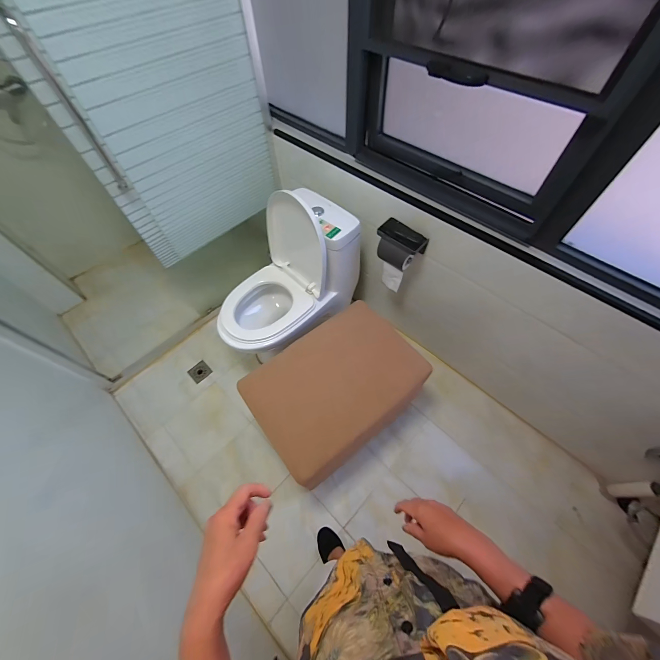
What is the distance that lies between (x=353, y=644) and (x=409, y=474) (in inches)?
41.60

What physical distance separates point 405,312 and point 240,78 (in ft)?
3.840

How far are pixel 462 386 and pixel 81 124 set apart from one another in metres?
1.708

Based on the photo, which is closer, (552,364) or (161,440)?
(552,364)

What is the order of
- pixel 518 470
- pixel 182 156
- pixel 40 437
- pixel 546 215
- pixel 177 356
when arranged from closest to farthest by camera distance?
pixel 546 215, pixel 40 437, pixel 182 156, pixel 518 470, pixel 177 356

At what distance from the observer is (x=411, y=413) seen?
1.387 meters

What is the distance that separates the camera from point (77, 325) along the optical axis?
173.8 cm

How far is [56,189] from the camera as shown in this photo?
172.7 cm

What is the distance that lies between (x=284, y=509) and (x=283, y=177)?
1.511 m

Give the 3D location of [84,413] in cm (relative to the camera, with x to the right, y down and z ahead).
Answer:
(-99.1, 33.9, 116.5)

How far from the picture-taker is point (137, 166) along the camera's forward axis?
1.019 m

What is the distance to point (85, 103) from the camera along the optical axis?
2.701ft

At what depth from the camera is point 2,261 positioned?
55.39 inches

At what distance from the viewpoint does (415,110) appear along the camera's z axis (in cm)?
100.2

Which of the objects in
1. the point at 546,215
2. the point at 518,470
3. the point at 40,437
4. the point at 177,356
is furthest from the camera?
the point at 177,356

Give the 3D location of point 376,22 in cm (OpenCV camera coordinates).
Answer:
(12.6, -84.0, 78.6)

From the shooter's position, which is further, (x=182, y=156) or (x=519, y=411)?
(x=519, y=411)

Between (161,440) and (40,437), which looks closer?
(40,437)

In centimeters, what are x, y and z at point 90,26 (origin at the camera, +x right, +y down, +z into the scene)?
(-63.7, -80.5, 76.6)

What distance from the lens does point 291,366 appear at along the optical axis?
1.051 meters

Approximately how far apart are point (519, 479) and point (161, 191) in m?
1.899

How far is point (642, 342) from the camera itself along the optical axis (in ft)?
2.607

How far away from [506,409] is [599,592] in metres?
0.662
